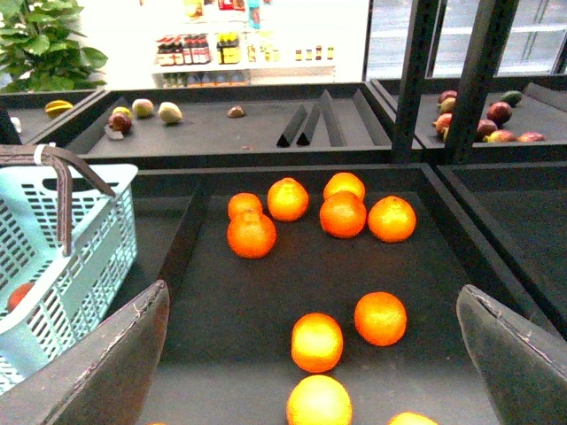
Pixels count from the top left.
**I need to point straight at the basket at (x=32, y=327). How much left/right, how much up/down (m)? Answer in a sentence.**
That's 0.274 m to the left and 0.215 m down.

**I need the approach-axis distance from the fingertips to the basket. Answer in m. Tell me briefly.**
Roughly 0.184 m ahead of the tips.

